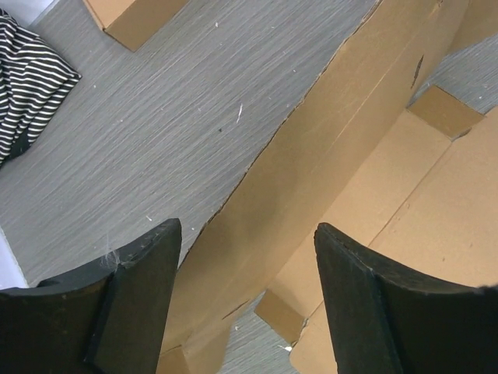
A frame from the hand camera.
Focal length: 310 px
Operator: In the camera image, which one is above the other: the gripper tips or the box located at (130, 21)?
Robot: The box located at (130, 21).
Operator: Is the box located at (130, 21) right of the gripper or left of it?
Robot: Left.
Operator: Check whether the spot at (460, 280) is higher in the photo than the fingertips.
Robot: No.
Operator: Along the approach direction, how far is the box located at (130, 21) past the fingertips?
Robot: 31.9 cm.
